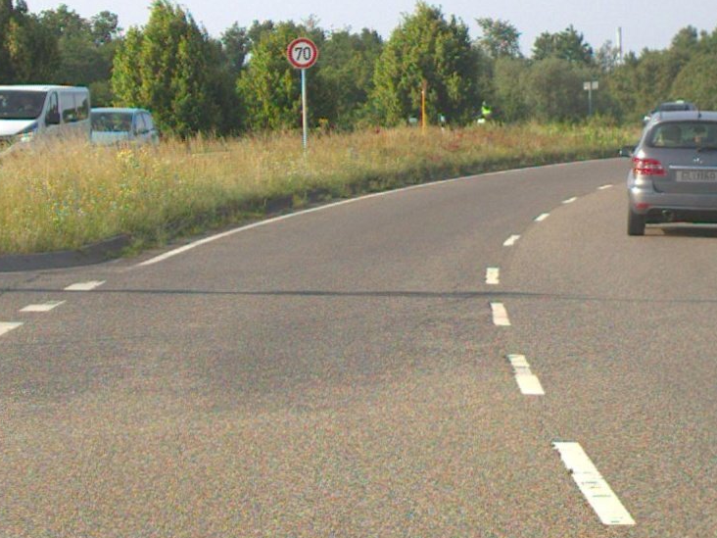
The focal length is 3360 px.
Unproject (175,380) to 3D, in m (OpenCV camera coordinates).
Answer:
(-1.04, 0.63, 19.05)

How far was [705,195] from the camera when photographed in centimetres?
4164

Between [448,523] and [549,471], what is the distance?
1909 millimetres

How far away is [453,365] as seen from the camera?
67.0ft

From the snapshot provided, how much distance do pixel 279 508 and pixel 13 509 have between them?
1.04 m

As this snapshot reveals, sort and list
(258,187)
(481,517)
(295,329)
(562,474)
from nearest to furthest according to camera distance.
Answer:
(481,517) → (562,474) → (295,329) → (258,187)

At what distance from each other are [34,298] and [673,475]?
13.2 m

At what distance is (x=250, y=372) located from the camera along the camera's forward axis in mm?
19658

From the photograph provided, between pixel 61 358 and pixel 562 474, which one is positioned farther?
pixel 61 358

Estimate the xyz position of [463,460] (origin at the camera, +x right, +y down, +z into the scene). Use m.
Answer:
(0.46, 0.84, 14.92)

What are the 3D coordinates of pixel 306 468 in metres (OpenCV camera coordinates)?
(-0.23, 0.85, 14.45)

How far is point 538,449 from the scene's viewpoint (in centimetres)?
1538

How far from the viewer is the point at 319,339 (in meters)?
22.8

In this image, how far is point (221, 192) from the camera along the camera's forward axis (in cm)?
4611

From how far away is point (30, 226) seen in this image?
108ft

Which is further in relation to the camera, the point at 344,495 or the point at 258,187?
the point at 258,187

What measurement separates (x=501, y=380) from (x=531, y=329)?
457 cm

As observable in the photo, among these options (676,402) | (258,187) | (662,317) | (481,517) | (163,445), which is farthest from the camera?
(258,187)

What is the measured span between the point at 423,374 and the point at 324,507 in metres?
6.65

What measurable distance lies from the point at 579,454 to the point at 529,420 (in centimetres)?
155

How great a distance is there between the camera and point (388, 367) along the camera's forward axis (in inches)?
794

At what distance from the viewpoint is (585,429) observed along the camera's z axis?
16.4m

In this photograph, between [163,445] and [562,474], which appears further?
[163,445]
